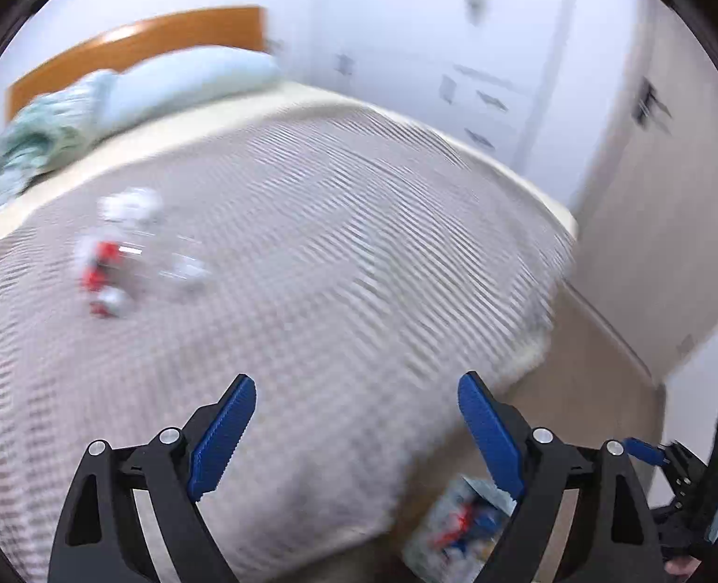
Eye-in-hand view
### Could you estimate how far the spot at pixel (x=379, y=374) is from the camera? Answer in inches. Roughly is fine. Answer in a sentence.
The distance from the camera to the spot at pixel (x=379, y=374) is 9 inches.

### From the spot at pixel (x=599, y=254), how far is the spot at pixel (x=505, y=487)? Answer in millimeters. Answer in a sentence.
The distance separating the spot at pixel (x=599, y=254) and the spot at pixel (x=505, y=487) is roughly 1280 millimeters.

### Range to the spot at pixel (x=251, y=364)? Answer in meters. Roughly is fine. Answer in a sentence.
Along the camera's viewing axis, the spot at pixel (x=251, y=364) is 0.21 meters out.

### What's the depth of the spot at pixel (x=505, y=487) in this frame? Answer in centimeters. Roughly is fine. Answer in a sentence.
The distance from the camera to the spot at pixel (x=505, y=487) is 6 centimeters.

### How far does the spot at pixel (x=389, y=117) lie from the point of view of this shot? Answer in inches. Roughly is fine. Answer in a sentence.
Measured from the camera, the spot at pixel (x=389, y=117) is 29 inches away.

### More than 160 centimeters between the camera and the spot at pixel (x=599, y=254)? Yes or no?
No.

